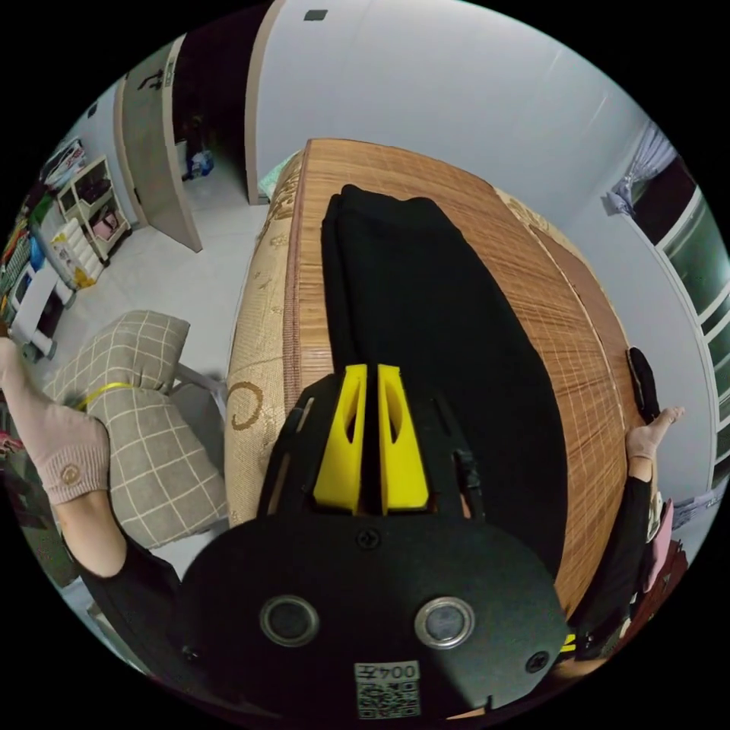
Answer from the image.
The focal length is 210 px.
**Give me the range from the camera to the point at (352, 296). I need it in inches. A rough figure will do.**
around 9 inches

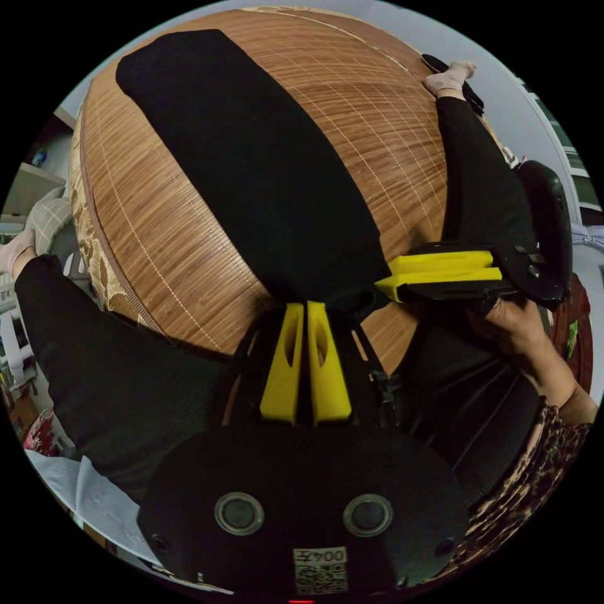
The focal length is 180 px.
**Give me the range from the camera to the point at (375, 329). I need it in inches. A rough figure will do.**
around 10 inches

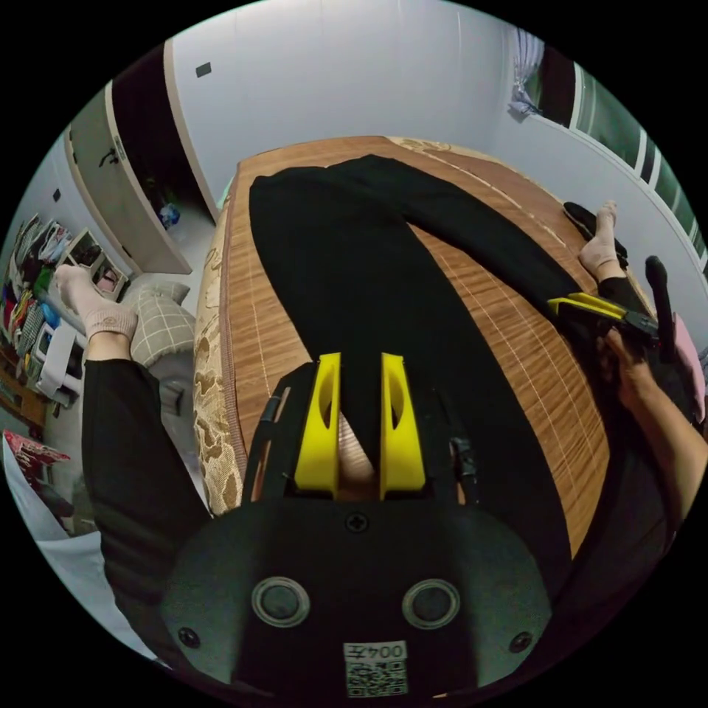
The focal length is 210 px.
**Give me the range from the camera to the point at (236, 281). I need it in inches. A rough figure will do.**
around 11 inches

